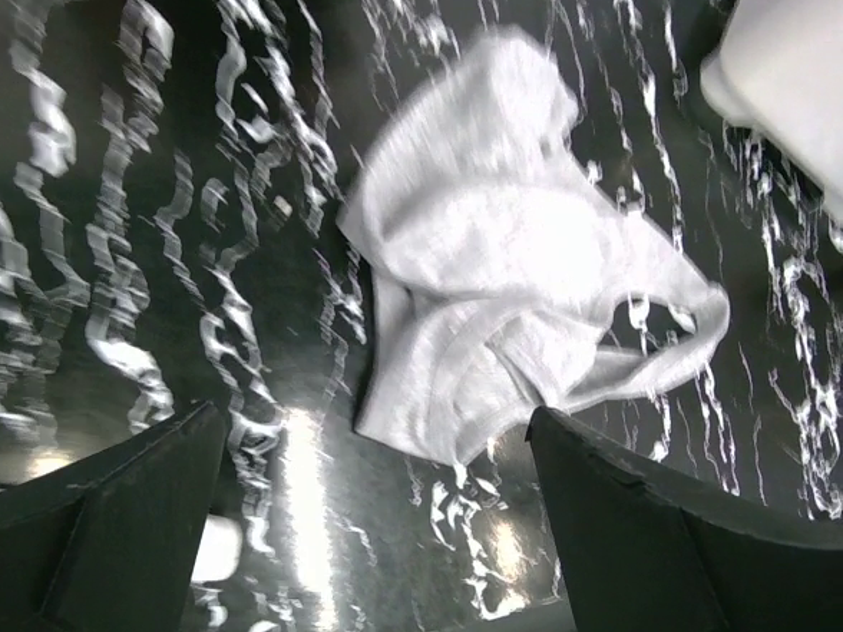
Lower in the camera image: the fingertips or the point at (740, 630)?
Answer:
The point at (740, 630)
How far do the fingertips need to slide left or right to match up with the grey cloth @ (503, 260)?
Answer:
Right: 6.6 cm
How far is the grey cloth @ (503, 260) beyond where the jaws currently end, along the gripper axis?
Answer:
~15.7 cm
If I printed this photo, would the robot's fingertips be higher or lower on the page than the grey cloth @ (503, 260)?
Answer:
Lower
